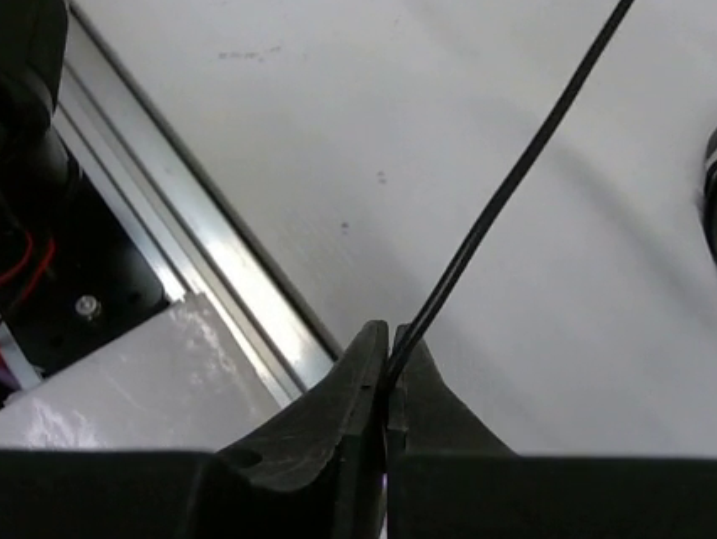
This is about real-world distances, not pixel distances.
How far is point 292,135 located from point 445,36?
0.138 meters

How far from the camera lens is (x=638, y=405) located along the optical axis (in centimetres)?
34.5

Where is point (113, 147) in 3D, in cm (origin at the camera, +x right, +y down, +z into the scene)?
(-14.3, -7.2, 39.9)

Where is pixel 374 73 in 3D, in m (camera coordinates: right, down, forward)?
(0.011, -0.129, 0.432)

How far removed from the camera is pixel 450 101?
0.427 m

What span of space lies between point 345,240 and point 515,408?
0.131 metres

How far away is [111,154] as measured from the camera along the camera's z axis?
1.291 feet

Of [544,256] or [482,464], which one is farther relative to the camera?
[544,256]

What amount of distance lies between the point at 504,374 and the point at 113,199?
0.765 ft

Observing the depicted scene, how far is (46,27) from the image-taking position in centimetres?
26.7

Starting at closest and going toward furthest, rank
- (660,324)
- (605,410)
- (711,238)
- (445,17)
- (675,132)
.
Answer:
(605,410) → (660,324) → (711,238) → (675,132) → (445,17)

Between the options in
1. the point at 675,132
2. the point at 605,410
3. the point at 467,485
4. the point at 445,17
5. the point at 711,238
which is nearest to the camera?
the point at 467,485

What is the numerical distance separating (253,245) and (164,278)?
51 millimetres

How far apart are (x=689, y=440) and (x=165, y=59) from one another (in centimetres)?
38.0

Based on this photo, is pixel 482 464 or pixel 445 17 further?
pixel 445 17

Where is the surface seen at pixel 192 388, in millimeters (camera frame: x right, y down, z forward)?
(-78, 56, 323)

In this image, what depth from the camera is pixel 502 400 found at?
34.1 centimetres

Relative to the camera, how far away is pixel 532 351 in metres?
0.354

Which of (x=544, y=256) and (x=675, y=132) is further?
(x=675, y=132)

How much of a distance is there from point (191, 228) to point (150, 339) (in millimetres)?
72

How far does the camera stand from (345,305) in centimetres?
35.9

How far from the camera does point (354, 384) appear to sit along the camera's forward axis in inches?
4.12

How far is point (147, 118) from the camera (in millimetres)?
406
